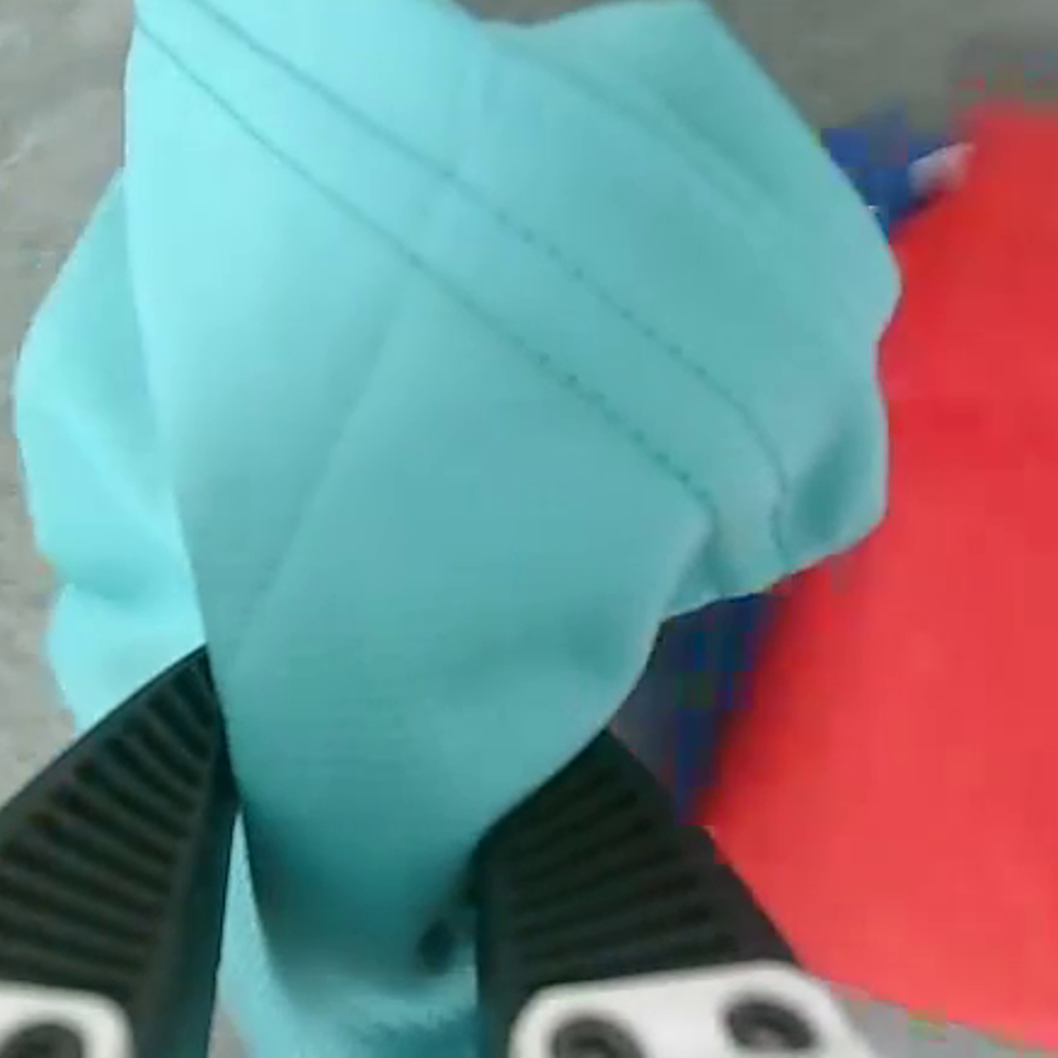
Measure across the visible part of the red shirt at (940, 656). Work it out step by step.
Actual size ≈ 16.3 cm
Edge pixels: (940, 192), (940, 1013)
Apparent size = 1013 - 192 = 821 px
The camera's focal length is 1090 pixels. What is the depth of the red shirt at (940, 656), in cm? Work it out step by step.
Distance = focal length * actual size / apparent size = 1090 * 16.3 / 821 = 21.6 cm
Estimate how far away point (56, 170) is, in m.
0.226
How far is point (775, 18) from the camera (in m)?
0.221
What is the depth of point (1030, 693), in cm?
21.0
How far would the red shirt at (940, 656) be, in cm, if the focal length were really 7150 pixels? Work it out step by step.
Distance = focal length * actual size / apparent size = 7150 * 16.3 / 821 = 142.0 cm
